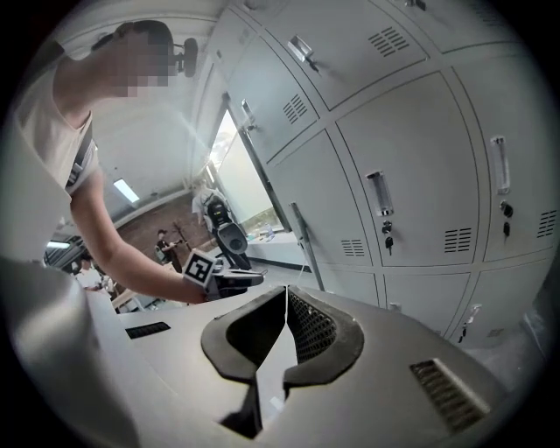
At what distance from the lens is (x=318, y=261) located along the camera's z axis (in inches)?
20.59

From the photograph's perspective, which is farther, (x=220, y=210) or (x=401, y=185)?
(x=220, y=210)

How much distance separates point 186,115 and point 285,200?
267.3cm

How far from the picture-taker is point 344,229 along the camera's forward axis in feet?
1.232

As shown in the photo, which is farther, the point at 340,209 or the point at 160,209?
the point at 160,209

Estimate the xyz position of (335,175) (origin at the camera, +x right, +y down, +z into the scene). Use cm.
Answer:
(13.9, -12.4, 32.3)

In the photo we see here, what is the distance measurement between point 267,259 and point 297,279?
0.760 metres

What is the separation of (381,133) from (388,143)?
0.086 feet

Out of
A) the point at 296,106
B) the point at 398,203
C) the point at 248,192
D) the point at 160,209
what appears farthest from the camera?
the point at 160,209

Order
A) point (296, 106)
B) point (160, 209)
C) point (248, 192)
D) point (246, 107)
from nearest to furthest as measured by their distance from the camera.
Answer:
point (296, 106) → point (246, 107) → point (248, 192) → point (160, 209)

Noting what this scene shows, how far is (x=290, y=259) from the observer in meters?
1.538

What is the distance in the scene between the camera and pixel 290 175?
1.403 ft

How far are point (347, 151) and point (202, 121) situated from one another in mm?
2620

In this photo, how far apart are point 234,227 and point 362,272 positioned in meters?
1.646

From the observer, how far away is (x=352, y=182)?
0.301 m

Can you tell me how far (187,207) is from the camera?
3749 mm

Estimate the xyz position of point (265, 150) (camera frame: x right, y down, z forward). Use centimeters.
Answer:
(-6.3, -26.5, 45.1)

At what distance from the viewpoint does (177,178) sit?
3251 millimetres

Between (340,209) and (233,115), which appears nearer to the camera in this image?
(340,209)

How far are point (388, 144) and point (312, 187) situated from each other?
0.229m

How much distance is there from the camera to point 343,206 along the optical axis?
0.347 meters

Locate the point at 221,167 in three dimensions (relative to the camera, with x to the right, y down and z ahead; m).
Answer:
(-1.245, -1.129, 2.460)

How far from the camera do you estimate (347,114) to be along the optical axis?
0.749 feet
